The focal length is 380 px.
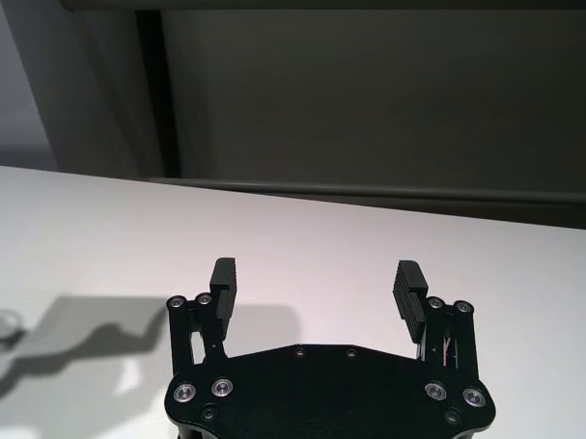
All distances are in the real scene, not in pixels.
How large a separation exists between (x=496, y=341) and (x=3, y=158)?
2.462 ft

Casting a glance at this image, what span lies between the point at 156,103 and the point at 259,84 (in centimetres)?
27.3

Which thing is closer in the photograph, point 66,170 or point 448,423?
point 448,423

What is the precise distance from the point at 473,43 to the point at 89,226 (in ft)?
2.590

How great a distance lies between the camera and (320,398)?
0.102 m

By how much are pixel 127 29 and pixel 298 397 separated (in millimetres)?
923

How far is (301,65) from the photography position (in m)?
0.835

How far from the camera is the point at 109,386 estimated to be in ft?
0.811

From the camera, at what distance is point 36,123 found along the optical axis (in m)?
0.584

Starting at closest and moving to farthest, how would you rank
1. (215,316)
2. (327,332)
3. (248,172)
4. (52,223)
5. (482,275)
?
1. (215,316)
2. (327,332)
3. (482,275)
4. (52,223)
5. (248,172)

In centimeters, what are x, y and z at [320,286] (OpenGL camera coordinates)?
(2.5, -5.9, -33.5)

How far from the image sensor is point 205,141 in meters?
0.956

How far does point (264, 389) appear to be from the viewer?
10.4 centimetres

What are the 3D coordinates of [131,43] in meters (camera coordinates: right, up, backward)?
(-0.356, 0.388, -0.834)

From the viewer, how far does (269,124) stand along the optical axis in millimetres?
914

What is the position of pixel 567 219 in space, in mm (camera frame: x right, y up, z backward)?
(646, 0, -891)

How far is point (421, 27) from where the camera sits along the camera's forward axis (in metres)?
0.774

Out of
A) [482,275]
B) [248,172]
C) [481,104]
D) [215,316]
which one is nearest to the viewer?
[215,316]

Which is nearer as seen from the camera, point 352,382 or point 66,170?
point 352,382

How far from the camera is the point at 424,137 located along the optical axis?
0.891 m

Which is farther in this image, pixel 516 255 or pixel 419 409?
pixel 516 255

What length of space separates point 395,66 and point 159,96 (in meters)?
0.560

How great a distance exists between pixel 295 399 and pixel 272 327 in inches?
7.69
